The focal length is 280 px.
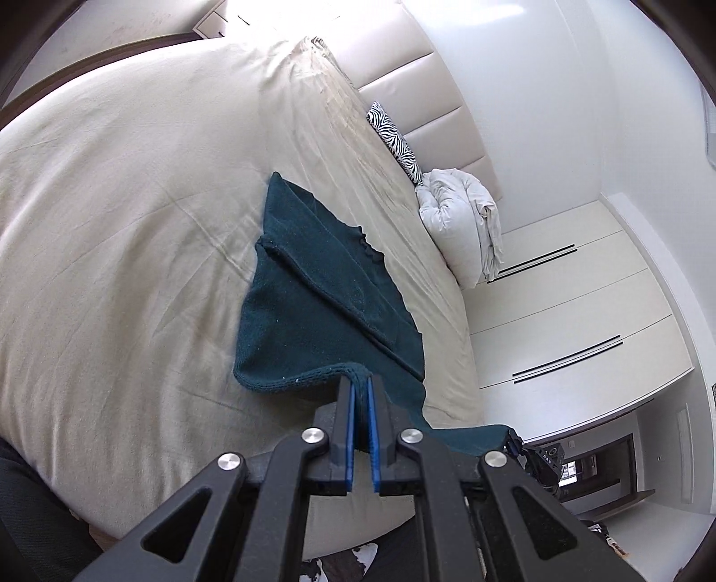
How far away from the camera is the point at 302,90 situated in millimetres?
586

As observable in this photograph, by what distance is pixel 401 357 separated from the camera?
1.871 ft

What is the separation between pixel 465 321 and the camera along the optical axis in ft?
4.927

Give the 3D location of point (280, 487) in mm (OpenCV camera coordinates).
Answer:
(-19, 44, 55)

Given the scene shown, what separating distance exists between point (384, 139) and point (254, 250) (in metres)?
1.435

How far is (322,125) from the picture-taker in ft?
2.045

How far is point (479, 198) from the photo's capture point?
1320mm

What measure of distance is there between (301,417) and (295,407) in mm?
14

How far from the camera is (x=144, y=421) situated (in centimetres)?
14.0

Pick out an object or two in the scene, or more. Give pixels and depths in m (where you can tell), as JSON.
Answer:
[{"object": "beige bed", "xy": [112, 224]}, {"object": "headboard", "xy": [430, 103], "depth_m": 1.388}, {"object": "crumpled white duvet", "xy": [461, 220], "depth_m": 1.305}]

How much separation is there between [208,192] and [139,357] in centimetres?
19.1

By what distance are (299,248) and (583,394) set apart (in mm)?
2083

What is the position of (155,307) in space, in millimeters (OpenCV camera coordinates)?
(-163, -1, 176)

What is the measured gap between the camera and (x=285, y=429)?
10.03 inches

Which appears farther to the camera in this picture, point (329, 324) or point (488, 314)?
point (488, 314)

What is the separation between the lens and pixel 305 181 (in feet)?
1.497

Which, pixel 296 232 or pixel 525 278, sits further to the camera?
pixel 525 278

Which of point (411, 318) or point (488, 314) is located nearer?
point (411, 318)
